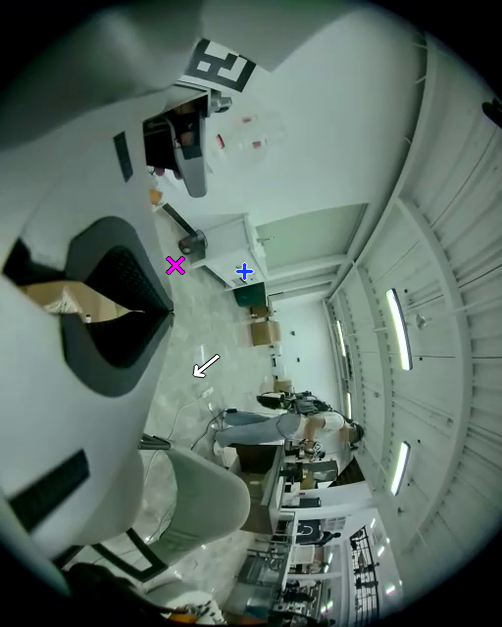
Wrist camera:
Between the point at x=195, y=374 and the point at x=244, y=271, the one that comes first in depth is the point at x=195, y=374.
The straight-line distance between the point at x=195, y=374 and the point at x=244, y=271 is 4.7 ft.
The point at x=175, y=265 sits 4.7 ft from the camera.
